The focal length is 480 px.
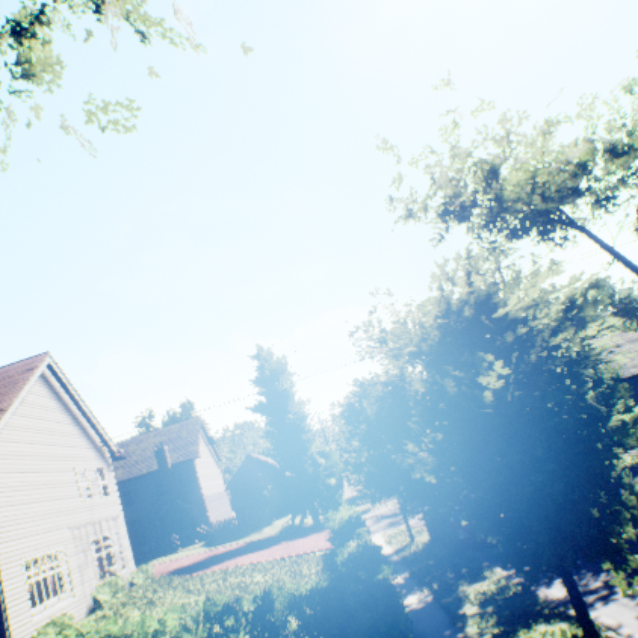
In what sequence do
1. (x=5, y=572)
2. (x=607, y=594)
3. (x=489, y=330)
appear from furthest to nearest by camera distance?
(x=5, y=572) > (x=607, y=594) > (x=489, y=330)

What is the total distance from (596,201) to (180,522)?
37.2m

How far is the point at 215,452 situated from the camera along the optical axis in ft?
167

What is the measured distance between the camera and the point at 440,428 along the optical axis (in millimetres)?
7138

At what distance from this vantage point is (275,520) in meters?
37.8

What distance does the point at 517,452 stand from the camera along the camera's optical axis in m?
6.07

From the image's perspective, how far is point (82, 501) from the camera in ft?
66.4

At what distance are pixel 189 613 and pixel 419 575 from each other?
25.2 feet

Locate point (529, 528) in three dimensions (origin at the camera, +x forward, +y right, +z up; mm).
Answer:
(6305, 2754, -2798)

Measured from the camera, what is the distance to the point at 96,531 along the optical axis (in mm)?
20513

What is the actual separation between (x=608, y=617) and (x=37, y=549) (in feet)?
57.0

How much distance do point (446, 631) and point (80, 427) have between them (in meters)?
19.4

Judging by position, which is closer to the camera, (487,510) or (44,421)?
(487,510)

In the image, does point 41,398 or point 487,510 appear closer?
point 487,510

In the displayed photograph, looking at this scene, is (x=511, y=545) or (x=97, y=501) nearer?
(x=511, y=545)

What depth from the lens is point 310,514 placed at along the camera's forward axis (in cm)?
3535

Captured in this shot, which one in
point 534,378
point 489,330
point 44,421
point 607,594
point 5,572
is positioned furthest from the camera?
point 44,421

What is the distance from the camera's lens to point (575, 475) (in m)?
5.70

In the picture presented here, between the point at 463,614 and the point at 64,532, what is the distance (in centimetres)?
1563

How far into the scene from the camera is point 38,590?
15565 mm

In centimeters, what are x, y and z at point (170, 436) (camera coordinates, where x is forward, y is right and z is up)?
(4575, -1477, -1179)

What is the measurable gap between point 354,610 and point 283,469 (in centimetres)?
2716

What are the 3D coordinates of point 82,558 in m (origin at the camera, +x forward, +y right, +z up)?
(18.64, -9.92, -10.09)
